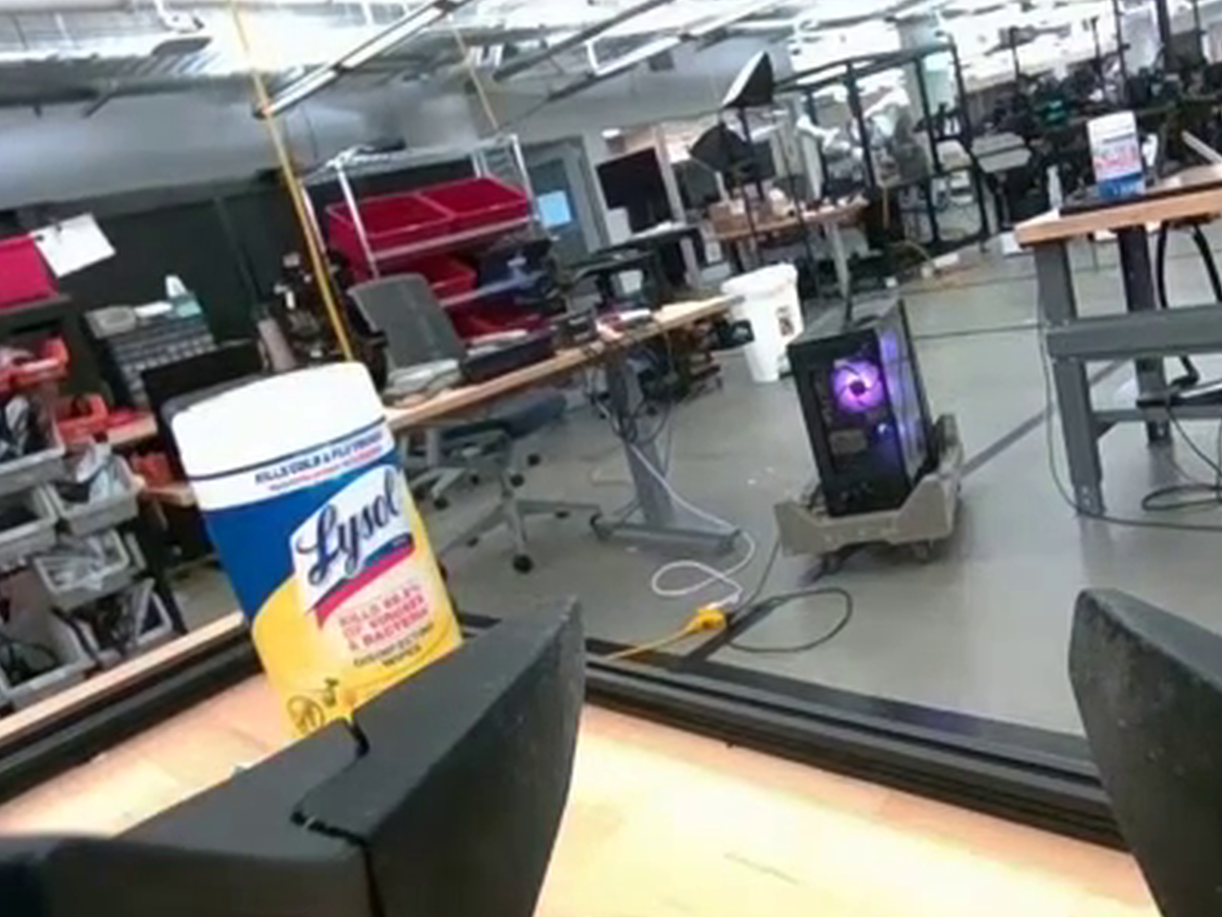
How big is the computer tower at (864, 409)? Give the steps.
True span ≈ 48.6 cm
Edges: (845, 326), (888, 509)
Span in pixels = √((888 - 845)² + (509 - 326)²) = 188 px
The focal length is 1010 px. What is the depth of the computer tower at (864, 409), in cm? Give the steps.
Distance = focal length × true span / span in pixels = 1010 × 48.6 / 188 = 261.1 cm
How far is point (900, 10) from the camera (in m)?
4.848
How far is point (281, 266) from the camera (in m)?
4.540
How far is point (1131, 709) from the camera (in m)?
0.093
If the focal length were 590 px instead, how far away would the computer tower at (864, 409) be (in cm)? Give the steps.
Distance = focal length × true span / span in pixels = 590 × 48.6 / 188 = 152.5 cm
